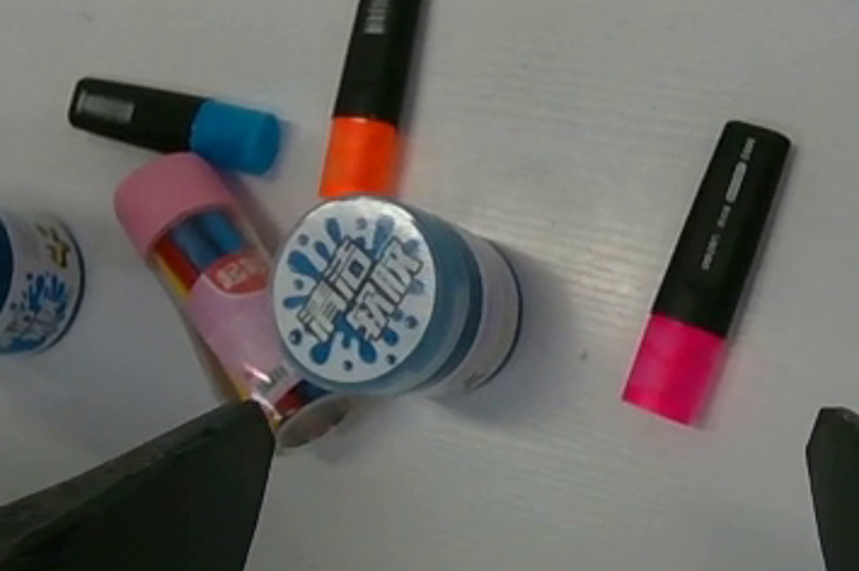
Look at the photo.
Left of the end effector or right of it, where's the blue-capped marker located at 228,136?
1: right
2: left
2
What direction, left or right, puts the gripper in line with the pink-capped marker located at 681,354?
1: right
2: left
1
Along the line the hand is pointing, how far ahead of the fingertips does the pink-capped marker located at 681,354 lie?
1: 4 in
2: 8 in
1
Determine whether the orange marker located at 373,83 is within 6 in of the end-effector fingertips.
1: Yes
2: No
2
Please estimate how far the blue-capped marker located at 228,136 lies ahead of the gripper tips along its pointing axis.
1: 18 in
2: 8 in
2
